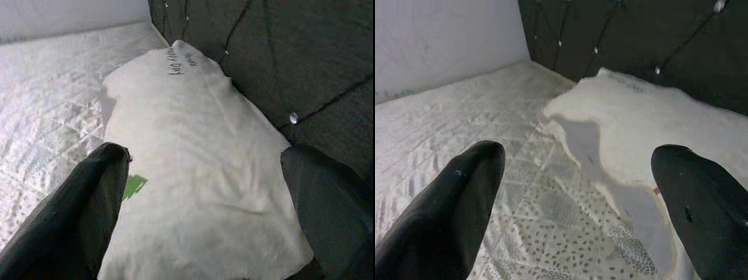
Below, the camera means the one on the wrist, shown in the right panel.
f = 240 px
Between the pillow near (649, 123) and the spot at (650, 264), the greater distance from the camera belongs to the pillow near (649, 123).
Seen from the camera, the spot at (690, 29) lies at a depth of 54.0 centimeters.
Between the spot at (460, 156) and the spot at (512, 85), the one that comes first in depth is the spot at (460, 156).
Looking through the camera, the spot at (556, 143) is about 73.0 centimeters away.
